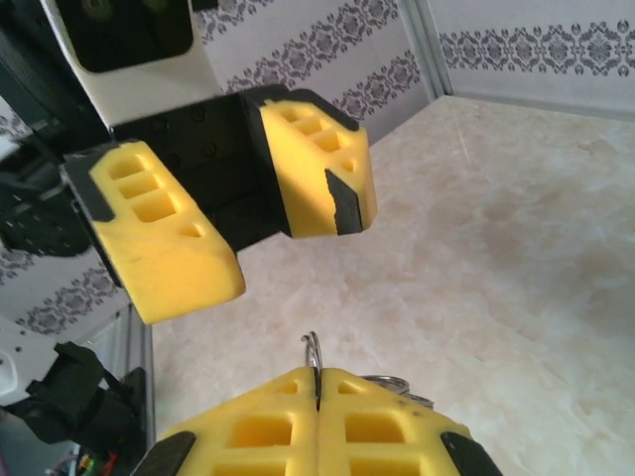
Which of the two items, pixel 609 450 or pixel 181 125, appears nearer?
pixel 181 125

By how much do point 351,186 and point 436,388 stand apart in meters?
0.296

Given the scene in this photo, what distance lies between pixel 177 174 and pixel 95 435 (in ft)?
1.431

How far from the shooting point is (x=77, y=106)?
7.31 inches

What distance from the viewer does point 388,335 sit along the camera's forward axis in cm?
42.1

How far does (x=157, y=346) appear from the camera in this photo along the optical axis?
0.613 m

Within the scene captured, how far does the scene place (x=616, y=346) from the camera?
0.308 metres

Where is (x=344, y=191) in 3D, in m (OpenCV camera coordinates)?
(0.008, -0.016, 0.121)

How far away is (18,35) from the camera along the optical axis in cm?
17.1

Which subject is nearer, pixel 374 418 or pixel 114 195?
pixel 374 418

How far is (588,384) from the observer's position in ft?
0.978

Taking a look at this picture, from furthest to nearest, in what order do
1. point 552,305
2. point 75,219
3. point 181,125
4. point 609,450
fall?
1. point 552,305
2. point 609,450
3. point 75,219
4. point 181,125

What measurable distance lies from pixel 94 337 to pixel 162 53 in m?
0.735

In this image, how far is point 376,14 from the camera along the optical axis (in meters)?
0.722

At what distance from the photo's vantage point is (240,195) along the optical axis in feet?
0.582

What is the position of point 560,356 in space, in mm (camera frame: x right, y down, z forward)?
(202, 96, 323)

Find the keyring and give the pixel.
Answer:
(312, 342)

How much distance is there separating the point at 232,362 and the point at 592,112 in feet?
1.995
